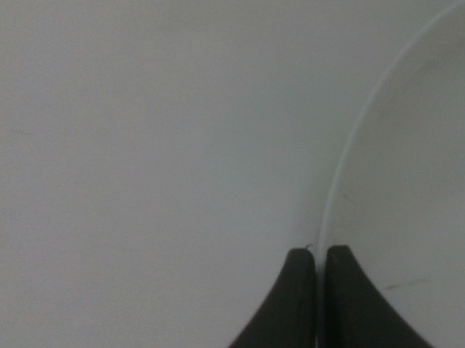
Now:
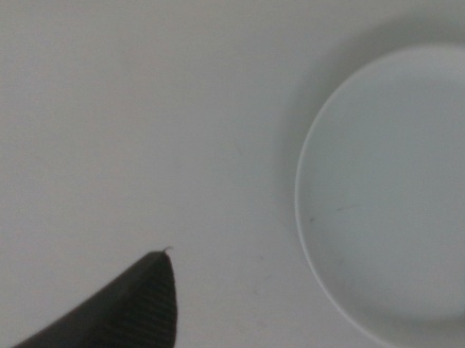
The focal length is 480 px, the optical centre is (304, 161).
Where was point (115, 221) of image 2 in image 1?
[120, 231]
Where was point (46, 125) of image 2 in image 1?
[57, 90]
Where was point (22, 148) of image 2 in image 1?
[20, 112]
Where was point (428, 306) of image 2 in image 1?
out of view
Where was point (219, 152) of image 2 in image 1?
[267, 169]
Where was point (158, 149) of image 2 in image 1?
[193, 150]
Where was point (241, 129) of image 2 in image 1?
[299, 147]
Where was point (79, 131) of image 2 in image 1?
[98, 106]
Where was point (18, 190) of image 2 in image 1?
[3, 167]
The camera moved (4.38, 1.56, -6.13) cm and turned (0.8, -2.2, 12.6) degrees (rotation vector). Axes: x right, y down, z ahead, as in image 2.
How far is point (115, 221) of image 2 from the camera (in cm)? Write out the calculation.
Match in image 1: (120, 231)
Lens distortion: small
With the camera's turn undone = (120, 231) rotated by (-0.8, 2.2, -12.6) degrees = (160, 273)
Parallax in y = 273 - 221 = 52 px
Pixels from centre = 273 - 161 = 112 px
Depth = (focal length * move down - pixels from centre * move ahead) / parallax = (480 * 1.56 - 112 * (-6.13)) / 52 = (748.8 - (-686.56)) / 52 = 1435.36 / 52 = 27.6 cm
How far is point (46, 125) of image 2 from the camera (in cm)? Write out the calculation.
Match in image 1: (57, 90)
Lens distortion: small
With the camera's turn undone = (57, 90) rotated by (-0.8, 2.2, -12.6) degrees = (71, 150)
Parallax in x = 71 - 46 = 25 px
Pixels from centre = 71 - 304 = -233 px
Depth = (focal length * move right - pixels from centre * move ahead) / parallax = (480 * 4.38 - (-233) * (-6.13)) / 25 = (2102.4 - 1428.29) / 25 = 674.11 / 25 = 27.0 cm
